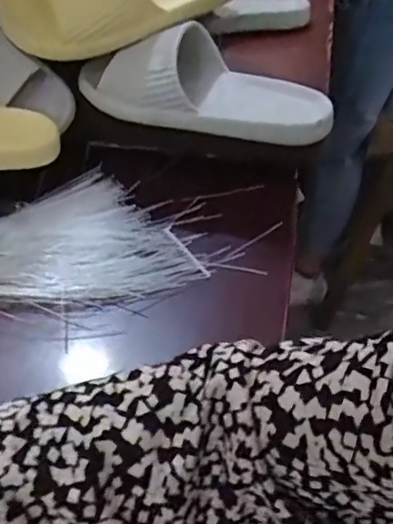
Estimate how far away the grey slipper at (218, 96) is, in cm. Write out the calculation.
Edge pixels: (81, 69), (332, 108)
Real span across the view ≈ 25.5 cm
Apparent span = √((332 − 81)² + (108 − 69)²) = 254 px
Focal length ≈ 590 px
Depth = focal length × real span ÷ apparent span = 590 × 25.5 ÷ 254 = 59.2 cm
